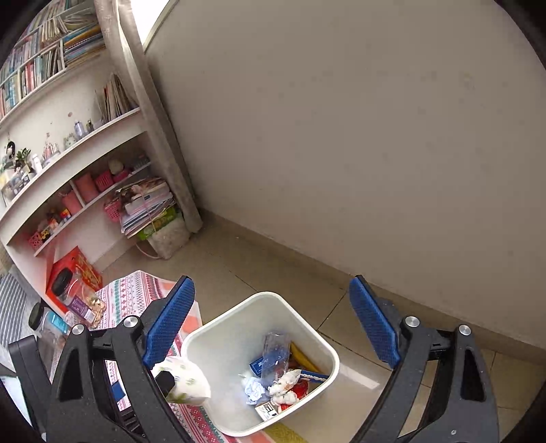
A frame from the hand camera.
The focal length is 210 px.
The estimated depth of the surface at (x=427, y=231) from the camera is 32.8 cm.
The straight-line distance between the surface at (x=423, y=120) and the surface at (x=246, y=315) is 47.3 cm.
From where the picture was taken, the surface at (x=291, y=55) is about 31.7 cm away.
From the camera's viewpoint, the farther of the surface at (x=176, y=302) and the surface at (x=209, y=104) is the surface at (x=209, y=104).
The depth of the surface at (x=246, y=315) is 38.5 cm.
